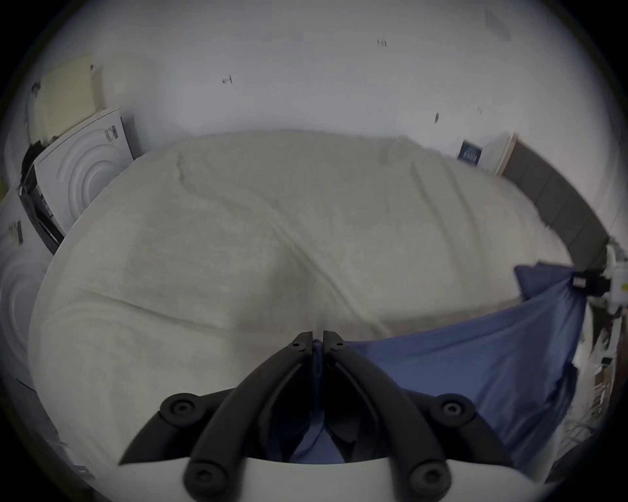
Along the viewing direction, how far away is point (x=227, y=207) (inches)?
Looks like 11.2 inches.
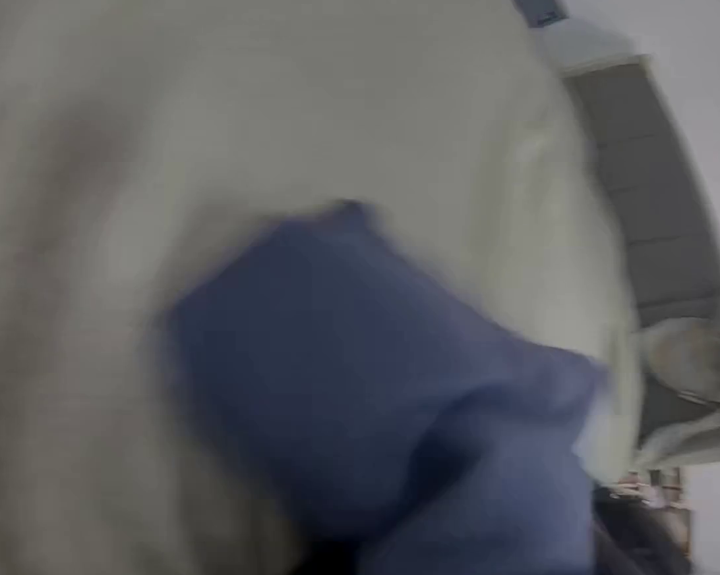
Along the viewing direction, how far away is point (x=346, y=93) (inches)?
Looks like 6.0 inches.
